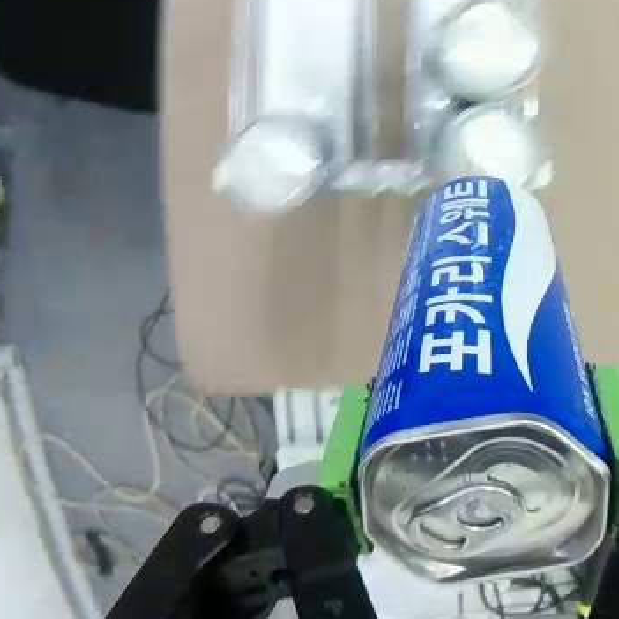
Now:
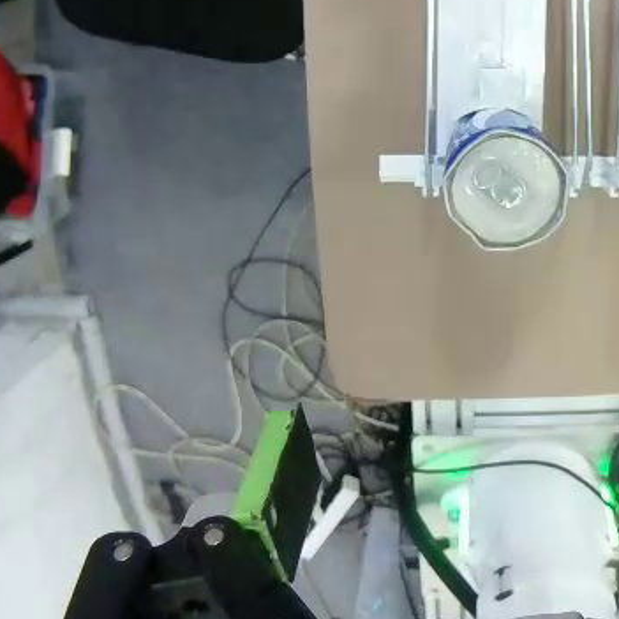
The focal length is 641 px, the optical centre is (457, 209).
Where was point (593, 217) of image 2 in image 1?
[398, 215]
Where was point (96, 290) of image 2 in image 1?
[21, 340]
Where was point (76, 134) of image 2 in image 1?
[5, 186]
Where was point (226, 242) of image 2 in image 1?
[141, 293]
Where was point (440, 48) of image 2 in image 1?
[265, 74]
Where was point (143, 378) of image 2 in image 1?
[66, 427]
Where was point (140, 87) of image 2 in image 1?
[64, 143]
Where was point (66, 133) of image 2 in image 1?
out of view
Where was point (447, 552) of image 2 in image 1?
hidden
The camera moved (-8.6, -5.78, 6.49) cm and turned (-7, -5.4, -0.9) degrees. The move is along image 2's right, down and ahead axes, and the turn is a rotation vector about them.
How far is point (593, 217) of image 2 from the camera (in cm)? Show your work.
Match in image 1: (398, 215)
Lens distortion: small
Without the rotation = (398, 215) rotated by (7, 5.4, 0.9) degrees = (459, 136)
Parallax in x = 459 - 593 = -134 px
Pixels from centre = 459 - 457 = 2 px
Depth = (focal length × move right - pixels from centre × move ahead) / parallax = (641 × (-8.6) - 2 × 6.49) / (-134) = (-5512.6 - 12.98) / (-134) = -5525.58 / (-134) = 41.2 cm
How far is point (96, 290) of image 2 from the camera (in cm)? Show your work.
Match in image 1: (21, 340)
Lens distortion: too large to triangulate
Depth ≈ 138.5 cm
